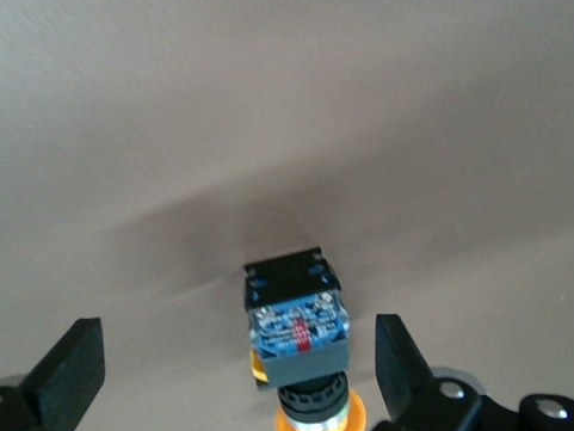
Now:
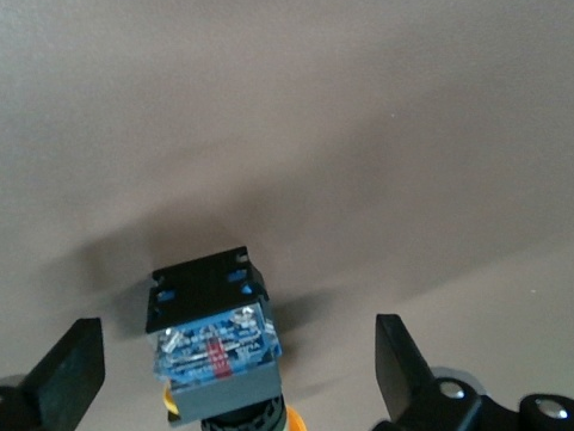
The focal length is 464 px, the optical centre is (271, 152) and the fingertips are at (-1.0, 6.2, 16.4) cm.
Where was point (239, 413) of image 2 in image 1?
[314, 383]
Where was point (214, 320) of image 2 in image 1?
[300, 302]
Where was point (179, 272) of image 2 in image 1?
[268, 266]
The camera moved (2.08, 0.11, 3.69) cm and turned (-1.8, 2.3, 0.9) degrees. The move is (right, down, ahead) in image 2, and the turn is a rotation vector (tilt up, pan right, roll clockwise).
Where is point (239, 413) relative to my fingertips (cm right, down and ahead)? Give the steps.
Match in image 1: (314, 383)
Lens distortion: small
Corrected for the turn = (314, 383) rotated by (1.8, -2.3, -0.9) degrees = (298, 364)
Parallax in x = 298 − 239 = 59 px
Pixels from centre = 298 − 271 = 27 px
Depth = (focal length × move right − pixels from centre × move ahead) / parallax = (464 × 2.08 − 27 × 3.69) / 59 = (965.12 − 99.63) / 59 = 865.49 / 59 = 14.7 cm
Right of the camera = (x − centre x) × depth / focal length = (239 − 271) × 14.7 / 464 = -1.0 cm
Down from the camera = (y − centre y) × depth / focal length = (413 − 152) × 14.7 / 464 = 8.3 cm
Offset = (right, down, depth) − fingertips = (-1.0, 8.3, 14.7) − (-1.0, 6.2, 16.4) = (0.0, 2.1, -1.7) cm
Between the fingers? no
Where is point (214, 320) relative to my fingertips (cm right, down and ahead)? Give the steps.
Match in image 1: (300, 302)
Lens distortion: small
Corrected for the turn = (300, 302) rotated by (1.8, -2.3, -0.9) degrees = (283, 285)
Parallax in x = 283 − 214 = 69 px
Pixels from centre = 283 − 271 = 12 px
Depth = (focal length × move right − pixels from centre × move ahead) / parallax = (464 × 2.08 − 12 × 3.69) / 69 = (965.12 − 44.28) / 69 = 920.84 / 69 = 13.3 cm
Right of the camera = (x − centre x) × depth / focal length = (214 − 271) × 13.3 / 464 = -1.6 cm
Down from the camera = (y − centre y) × depth / focal length = (320 − 152) × 13.3 / 464 = 4.8 cm
Offset = (right, down, depth) − fingertips = (-1.6, 4.8, 13.3) − (-1.0, 6.2, 16.4) = (-0.6, -1.4, -3.1) cm
Between the fingers? maybe
